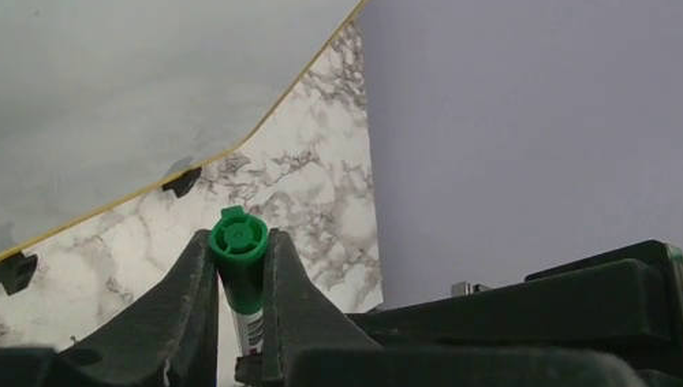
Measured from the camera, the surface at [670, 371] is 16.3 centimetres away.
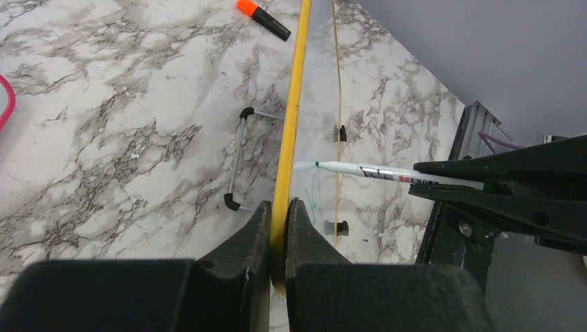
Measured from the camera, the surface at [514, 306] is 52.3 centimetres away.
